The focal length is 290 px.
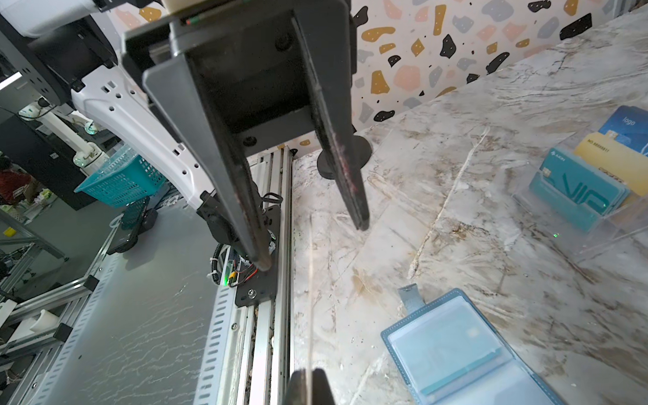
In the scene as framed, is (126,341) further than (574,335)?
Yes

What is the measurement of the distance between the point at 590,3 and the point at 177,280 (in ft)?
3.103

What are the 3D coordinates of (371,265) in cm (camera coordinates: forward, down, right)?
(41.3, 8.3, 6.5)

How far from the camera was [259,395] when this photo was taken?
343 mm

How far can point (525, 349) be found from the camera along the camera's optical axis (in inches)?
11.19

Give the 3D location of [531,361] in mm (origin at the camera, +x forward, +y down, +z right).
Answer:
(277, 138, 191)

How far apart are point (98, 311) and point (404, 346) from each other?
628 mm

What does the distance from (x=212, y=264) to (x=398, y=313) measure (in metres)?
0.349

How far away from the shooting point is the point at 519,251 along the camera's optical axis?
350 mm

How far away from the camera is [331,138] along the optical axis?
0.362ft

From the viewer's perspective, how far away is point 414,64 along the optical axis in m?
0.663

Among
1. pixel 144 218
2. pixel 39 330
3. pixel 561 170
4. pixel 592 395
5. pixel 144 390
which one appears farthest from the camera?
pixel 144 218

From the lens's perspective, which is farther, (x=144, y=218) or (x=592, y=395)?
(x=144, y=218)

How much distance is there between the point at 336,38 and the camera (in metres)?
0.111

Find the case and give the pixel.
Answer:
(623,184)

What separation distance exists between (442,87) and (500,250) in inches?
17.71

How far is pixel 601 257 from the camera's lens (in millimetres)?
314

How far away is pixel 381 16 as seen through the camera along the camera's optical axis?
1.997ft
